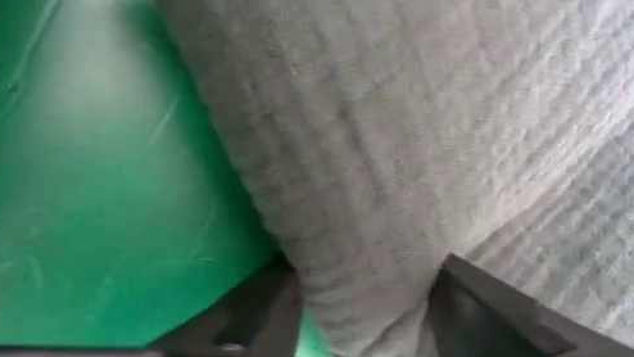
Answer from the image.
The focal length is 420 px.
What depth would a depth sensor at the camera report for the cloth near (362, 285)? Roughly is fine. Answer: Approximately 9 centimetres
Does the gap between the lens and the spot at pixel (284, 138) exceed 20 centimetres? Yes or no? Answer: No
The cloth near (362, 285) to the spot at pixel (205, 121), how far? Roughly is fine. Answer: Approximately 5 centimetres
